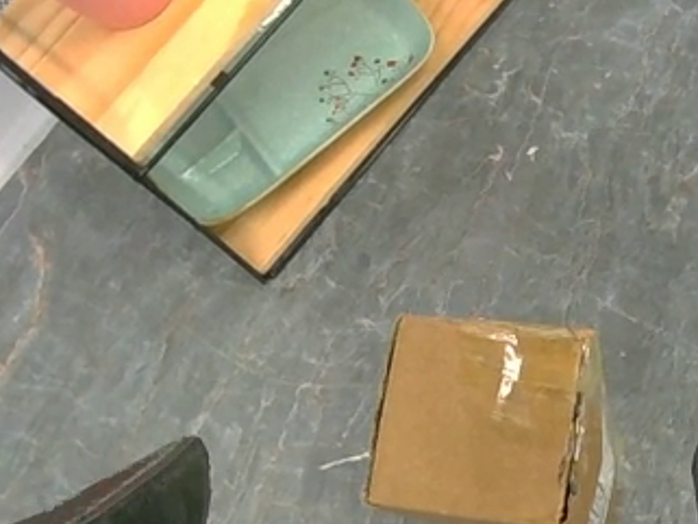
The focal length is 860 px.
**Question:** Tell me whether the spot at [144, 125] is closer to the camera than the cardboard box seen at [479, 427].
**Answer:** no

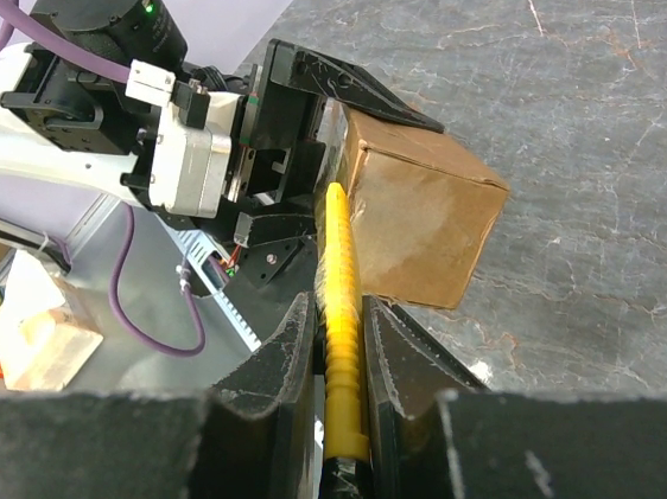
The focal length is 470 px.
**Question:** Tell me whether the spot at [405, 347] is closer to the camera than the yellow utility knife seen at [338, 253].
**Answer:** yes

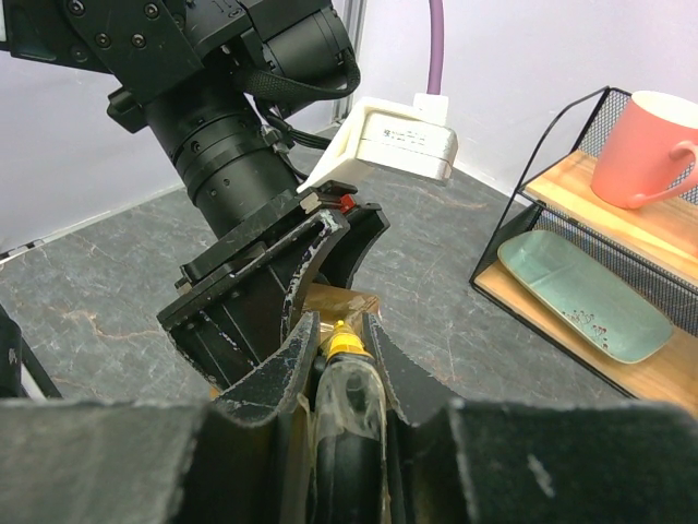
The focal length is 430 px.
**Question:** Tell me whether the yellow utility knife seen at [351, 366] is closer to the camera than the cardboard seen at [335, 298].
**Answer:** yes

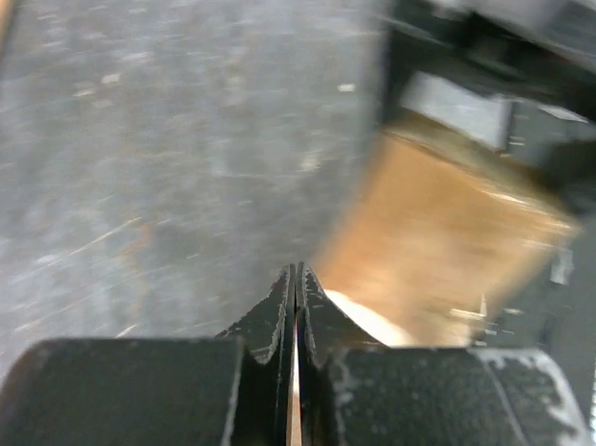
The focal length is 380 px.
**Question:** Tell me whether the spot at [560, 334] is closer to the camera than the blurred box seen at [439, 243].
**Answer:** no

